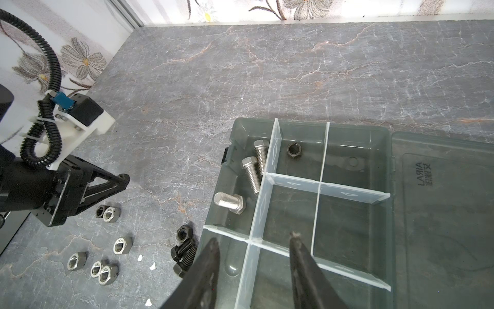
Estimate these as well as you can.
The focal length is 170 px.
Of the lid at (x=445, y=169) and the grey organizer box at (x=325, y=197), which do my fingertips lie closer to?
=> the grey organizer box
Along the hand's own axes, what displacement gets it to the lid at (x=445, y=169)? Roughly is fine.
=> right by 225 mm, down by 21 mm and forward by 111 mm
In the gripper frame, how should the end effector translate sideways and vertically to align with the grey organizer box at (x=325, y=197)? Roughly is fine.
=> right by 96 mm and down by 67 mm
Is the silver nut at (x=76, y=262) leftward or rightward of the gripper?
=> left
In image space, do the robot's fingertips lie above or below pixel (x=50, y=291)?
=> above
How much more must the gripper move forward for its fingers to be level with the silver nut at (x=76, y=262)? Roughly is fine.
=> 123 mm
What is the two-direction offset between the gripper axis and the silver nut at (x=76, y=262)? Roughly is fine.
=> left by 303 mm and down by 208 mm
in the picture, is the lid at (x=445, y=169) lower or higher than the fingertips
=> higher
